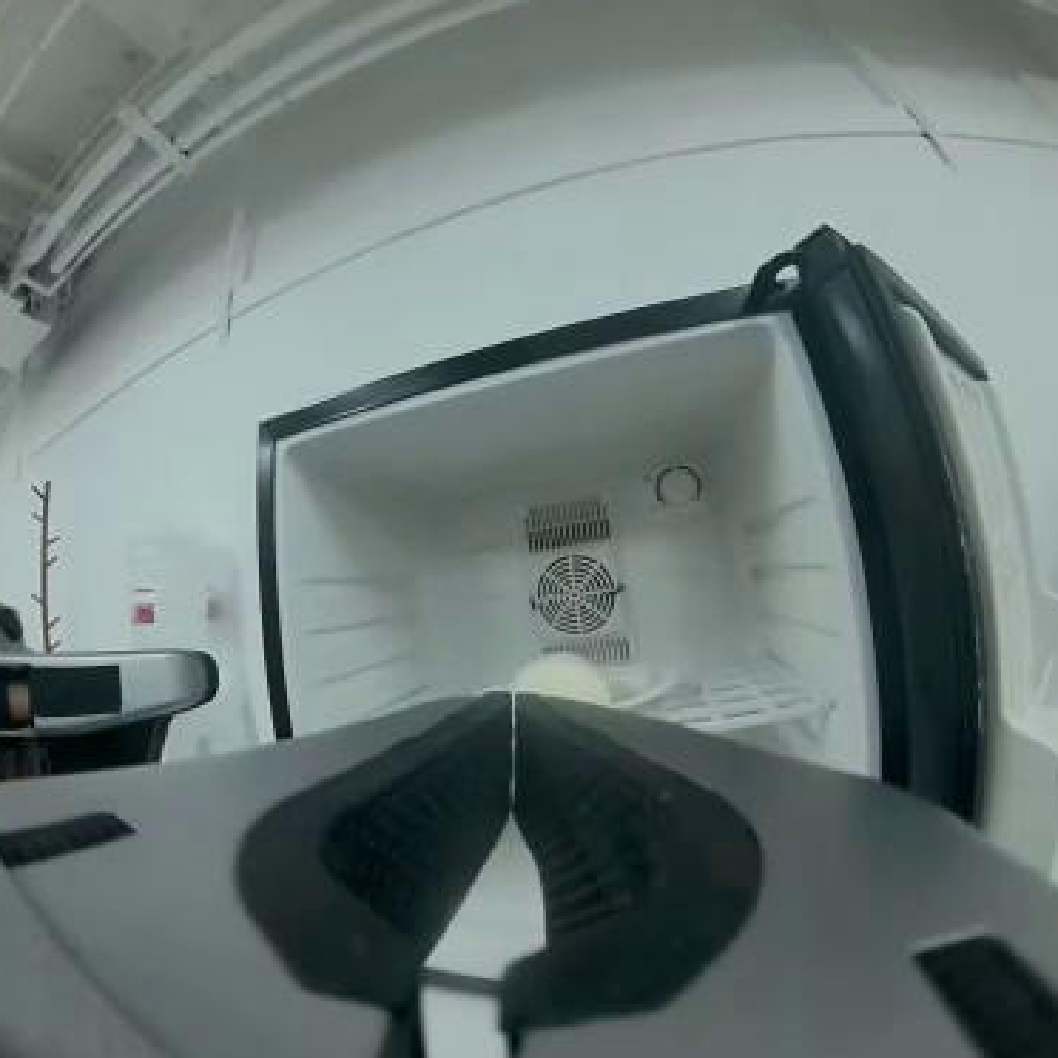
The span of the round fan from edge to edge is 8.0cm.
